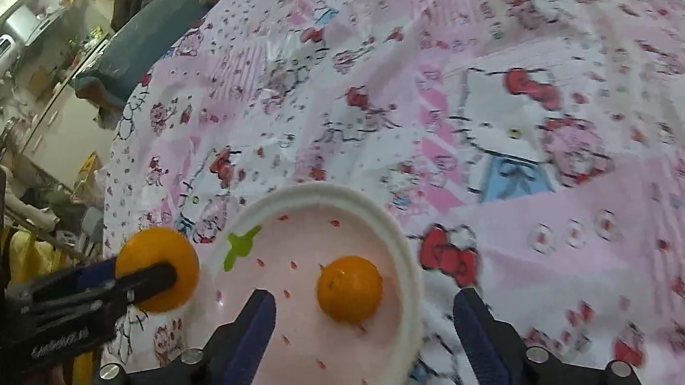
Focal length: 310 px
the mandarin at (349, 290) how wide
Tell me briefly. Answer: My estimate is 0.04 metres.
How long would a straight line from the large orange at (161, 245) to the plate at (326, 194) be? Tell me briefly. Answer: Looks like 0.13 metres.
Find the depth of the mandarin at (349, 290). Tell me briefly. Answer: It's roughly 0.19 metres from the lens.
